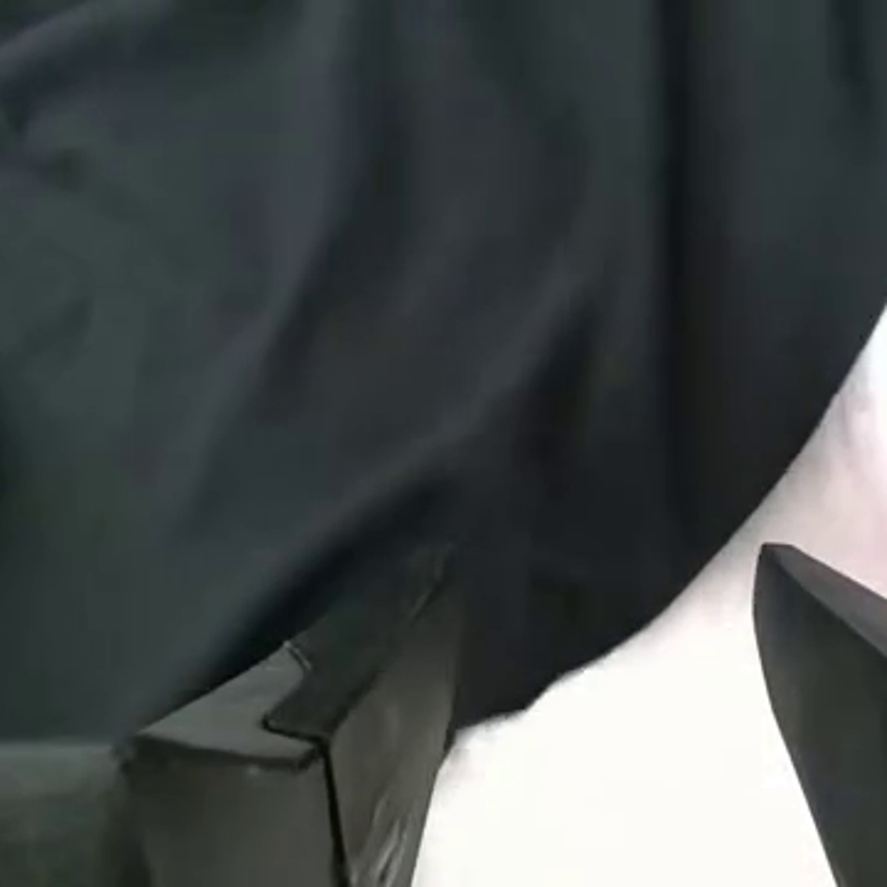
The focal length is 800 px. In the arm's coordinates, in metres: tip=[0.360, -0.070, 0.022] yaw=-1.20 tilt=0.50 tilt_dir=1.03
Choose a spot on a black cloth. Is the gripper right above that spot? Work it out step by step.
Black cloth: at (274, 304)
Going straight down, the gripper lands at: (635, 565)
Offset right in the picture ≈ -0.070 m
Offset up in the picture ≈ 0.047 m
Picture right, in the arm's axes = (cos(yaw), sin(yaw)) = (cos(-1.20), sin(-1.20)) = (0.362, -0.932)
Picture up, in the arm's axes = (-sin(yaw), cos(yaw)) = (0.932, 0.362)
Move = offset right × picture right + offset up × picture up = -0.070 × (0.362, -0.932) + 0.047 × (0.932, 0.362) = (0.018, 0.082) m
New position = tip + move = (0.360, -0.070) + (0.018, 0.082) = (0.378, 0.012) m
Length of the move = √(0.018² + 0.082²) = 0.084 m
Lined up (within 0.02 m)? 0.084 ≥ 0.02, so no
